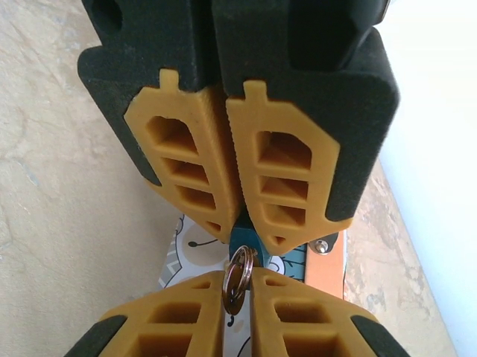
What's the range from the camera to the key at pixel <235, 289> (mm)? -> The key at pixel <235, 289> sits 83 millimetres from the camera.
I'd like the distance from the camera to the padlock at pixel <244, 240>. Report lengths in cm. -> Looking through the camera, the padlock at pixel <244, 240> is about 8.8 centimetres away.
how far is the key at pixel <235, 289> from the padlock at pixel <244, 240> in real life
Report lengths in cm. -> The distance of the padlock at pixel <244, 240> from the key at pixel <235, 289> is about 1.4 centimetres.
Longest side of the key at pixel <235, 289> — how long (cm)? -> End to end, the key at pixel <235, 289> spans about 1.9 centimetres.
